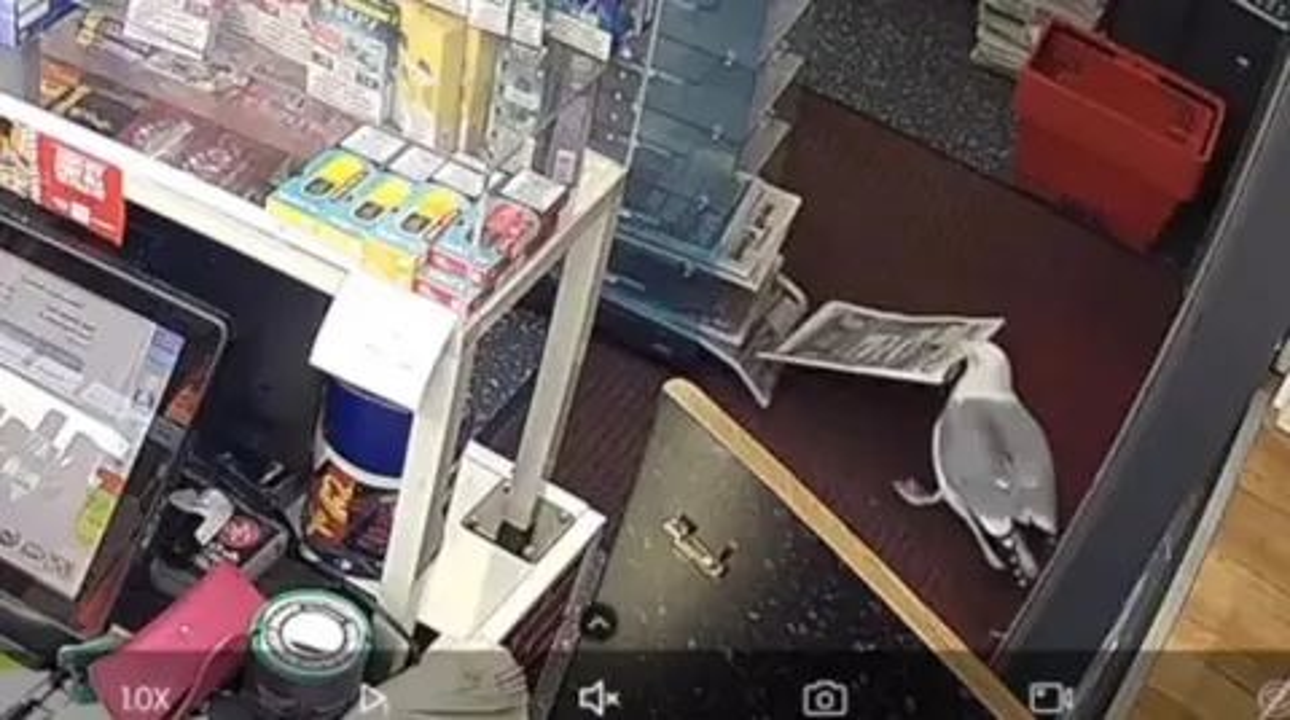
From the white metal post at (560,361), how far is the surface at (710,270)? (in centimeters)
That's roughly 122.2 centimeters.
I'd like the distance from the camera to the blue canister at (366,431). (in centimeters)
It's about 361.3 centimeters away.
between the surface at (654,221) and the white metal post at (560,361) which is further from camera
The surface at (654,221) lies farther out.
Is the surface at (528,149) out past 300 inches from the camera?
No
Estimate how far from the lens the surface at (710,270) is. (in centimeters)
I'd estimate 485.5 centimeters.
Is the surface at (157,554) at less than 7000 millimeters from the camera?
Yes
